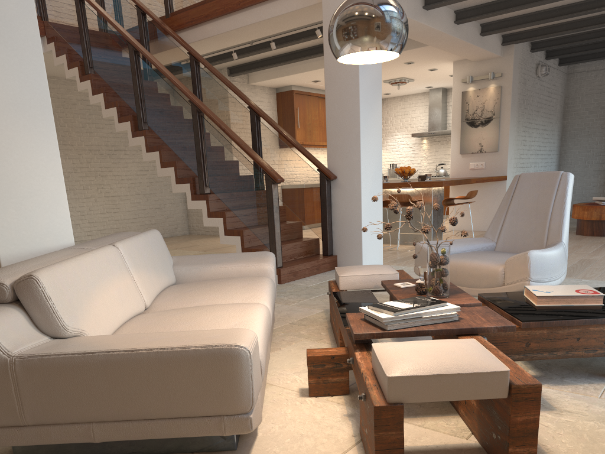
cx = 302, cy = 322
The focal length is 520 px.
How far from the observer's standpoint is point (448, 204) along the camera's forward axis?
728cm

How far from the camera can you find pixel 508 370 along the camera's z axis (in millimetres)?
1671

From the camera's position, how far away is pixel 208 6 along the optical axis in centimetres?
653

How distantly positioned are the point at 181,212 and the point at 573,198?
27.4 feet

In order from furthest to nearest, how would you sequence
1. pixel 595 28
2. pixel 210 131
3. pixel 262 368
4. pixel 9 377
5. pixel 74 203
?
pixel 74 203 → pixel 595 28 → pixel 210 131 → pixel 262 368 → pixel 9 377

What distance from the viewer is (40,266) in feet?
7.13

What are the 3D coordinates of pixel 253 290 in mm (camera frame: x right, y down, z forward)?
(-285, -188, 2980)

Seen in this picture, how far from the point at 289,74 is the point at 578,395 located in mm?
8403

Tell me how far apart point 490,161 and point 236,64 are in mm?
4731

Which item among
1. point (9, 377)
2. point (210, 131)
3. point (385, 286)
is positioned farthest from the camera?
point (210, 131)

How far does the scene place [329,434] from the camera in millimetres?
2154

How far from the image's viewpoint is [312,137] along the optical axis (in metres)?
10.8

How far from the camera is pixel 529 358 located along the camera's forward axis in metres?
2.50

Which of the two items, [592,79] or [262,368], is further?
[592,79]

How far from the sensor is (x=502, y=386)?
1.68 metres

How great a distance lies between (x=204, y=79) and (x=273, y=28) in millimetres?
1076

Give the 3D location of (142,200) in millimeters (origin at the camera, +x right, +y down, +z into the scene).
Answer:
(-3147, -2399, 10105)

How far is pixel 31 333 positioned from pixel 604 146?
11681 millimetres

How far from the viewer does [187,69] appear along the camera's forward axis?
6.73m

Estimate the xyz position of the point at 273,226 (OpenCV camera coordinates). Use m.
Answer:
(-0.29, -0.97, 5.19)

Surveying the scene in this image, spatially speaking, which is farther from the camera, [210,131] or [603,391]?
[210,131]

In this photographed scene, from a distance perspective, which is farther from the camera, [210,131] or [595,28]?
[595,28]

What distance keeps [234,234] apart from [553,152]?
8.06 meters
